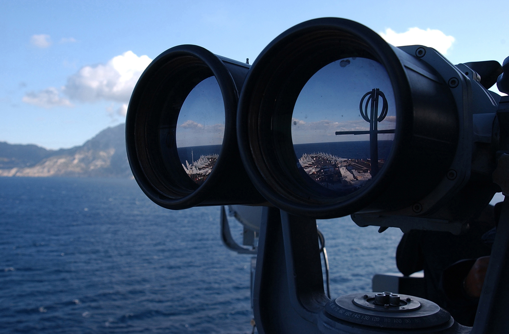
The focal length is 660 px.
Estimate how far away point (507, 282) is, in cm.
63.3
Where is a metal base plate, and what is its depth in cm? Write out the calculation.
Location: (387, 313)
Endpoints: (325, 307), (450, 317)
Size in the image = sqrt((450 - 325)^2 + (317 - 307)^2) = 125 px
Actual size ≈ 12.4 cm
Depth = focal length * actual size / size in the image = 660 * 12.4 / 125 = 65.5 cm
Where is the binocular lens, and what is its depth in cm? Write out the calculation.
Location: (344, 124)
Endpoints: (331, 189), (358, 57)
Size in the image = sqrt((358 - 331)^2 + (189 - 57)^2) = 135 px
Actual size ≈ 12.1 cm
Depth = focal length * actual size / size in the image = 660 * 12.1 / 135 = 59.2 cm
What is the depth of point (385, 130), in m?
0.562
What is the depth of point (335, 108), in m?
0.604
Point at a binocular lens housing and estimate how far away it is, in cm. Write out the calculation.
Location: (344, 121)
Endpoints: (240, 102), (457, 143)
Size in the image = sqrt((457 - 240)^2 + (143 - 102)^2) = 221 px
Actual size ≈ 19.7 cm
Depth = focal length * actual size / size in the image = 660 * 19.7 / 221 = 58.8 cm
